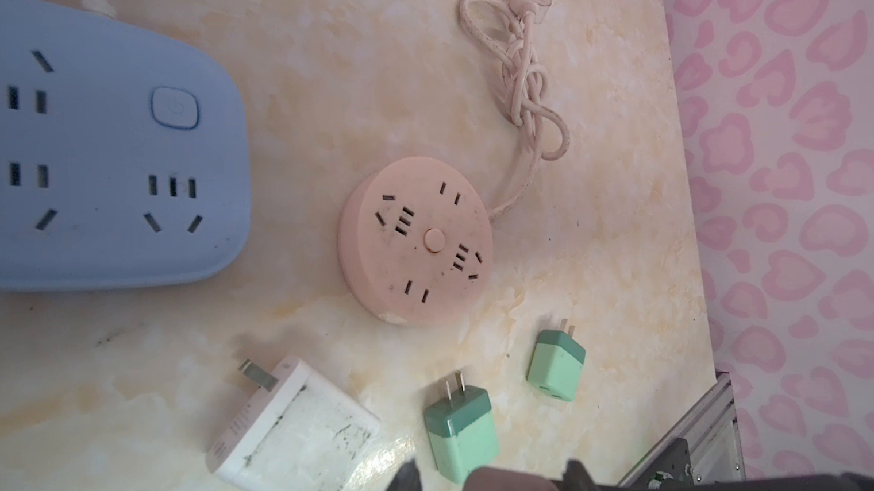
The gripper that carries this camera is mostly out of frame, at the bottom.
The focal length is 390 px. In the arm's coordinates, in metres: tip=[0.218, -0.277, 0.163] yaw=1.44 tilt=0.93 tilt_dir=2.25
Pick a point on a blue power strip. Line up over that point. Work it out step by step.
Blue power strip: at (87, 147)
Going straight down, the gripper lands at: (489, 481)
Offset right in the image ~ -0.086 m
Offset up in the image ~ 0.098 m
Image right, in the arm's axes = (cos(yaw), sin(yaw)) = (cos(1.44), sin(1.44)) = (0.130, 0.991)
Image up, in the arm's axes = (-sin(yaw), cos(yaw)) = (-0.991, 0.130)
Move = offset right * image right + offset up * image up = -0.086 * (0.130, 0.991) + 0.098 * (-0.991, 0.130) = (-0.108, -0.072) m
Goal = tip + move = (0.218, -0.277) + (-0.108, -0.072) = (0.110, -0.349) m
Length of the move = sqrt((-0.108)**2 + (-0.072)**2) = 0.130 m
Lined up before moving (within 0.02 m)? 0.130 >= 0.02, so no
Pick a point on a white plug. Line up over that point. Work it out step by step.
White plug: at (293, 443)
Going straight down, the gripper lands at: (489, 481)
Offset right in the image ~ -0.007 m
Offset up in the image ~ -0.014 m (measured parallel to the ground, though from here the point appears above the landing spot)
Image right, in the arm's axes = (cos(yaw), sin(yaw)) = (cos(1.44), sin(1.44)) = (0.130, 0.991)
Image up, in the arm's axes = (-sin(yaw), cos(yaw)) = (-0.991, 0.130)
Move = offset right * image right + offset up * image up = -0.007 * (0.130, 0.991) + (-0.014) * (-0.991, 0.130) = (0.013, -0.009) m
Goal = tip + move = (0.218, -0.277) + (0.013, -0.009) = (0.231, -0.286) m
Length of the move = sqrt(0.013**2 + (-0.009)**2) = 0.016 m
Lined up before moving (within 0.02 m)? 0.016 < 0.02, so yes
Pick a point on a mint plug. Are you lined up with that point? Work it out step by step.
Mint plug: at (463, 435)
Going straight down, the gripper lands at: (489, 481)
Offset right in the image ~ 0.096 m (measured parallel to the ground, though from here the point appears left of the landing spot)
Offset up in the image ~ -0.029 m (measured parallel to the ground, though from here the point appears above the landing spot)
Image right, in the arm's axes = (cos(yaw), sin(yaw)) = (cos(1.44), sin(1.44)) = (0.130, 0.991)
Image up, in the arm's axes = (-sin(yaw), cos(yaw)) = (-0.991, 0.130)
Move = offset right * image right + offset up * image up = 0.096 * (0.130, 0.991) + (-0.029) * (-0.991, 0.130) = (0.041, 0.091) m
Goal = tip + move = (0.218, -0.277) + (0.041, 0.091) = (0.259, -0.186) m
Length of the move = sqrt(0.041**2 + 0.091**2) = 0.100 m
Lined up (within 0.02 m)? 0.100 >= 0.02, so no
